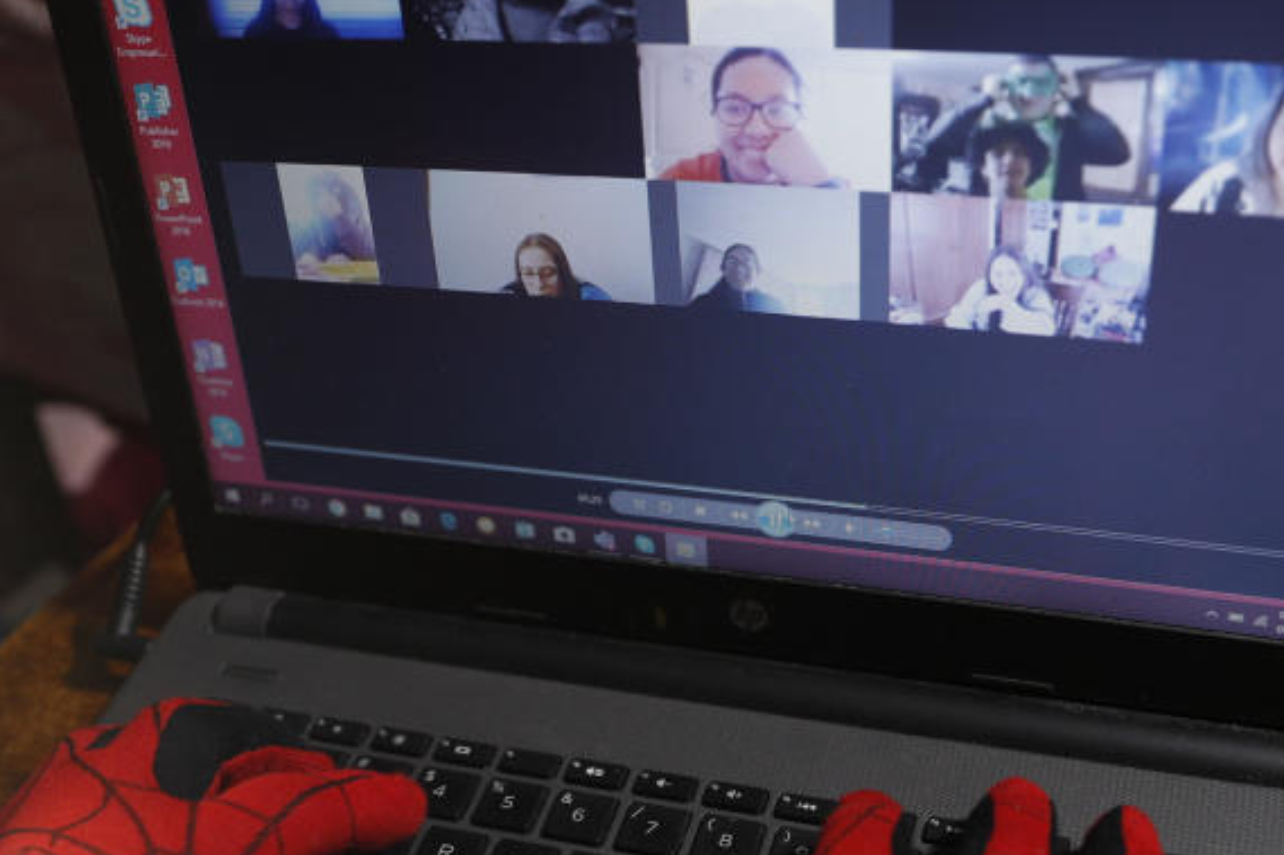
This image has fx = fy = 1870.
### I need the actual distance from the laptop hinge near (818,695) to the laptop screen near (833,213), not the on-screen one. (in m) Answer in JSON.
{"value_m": 0.13}

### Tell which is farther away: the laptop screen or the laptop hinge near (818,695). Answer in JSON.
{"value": "laptop hinge"}

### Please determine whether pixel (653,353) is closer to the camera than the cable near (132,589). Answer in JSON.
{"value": true}

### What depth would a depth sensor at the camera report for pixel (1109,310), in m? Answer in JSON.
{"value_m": 0.41}

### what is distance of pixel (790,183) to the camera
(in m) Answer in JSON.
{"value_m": 0.41}

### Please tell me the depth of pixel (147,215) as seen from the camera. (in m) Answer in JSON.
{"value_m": 0.46}

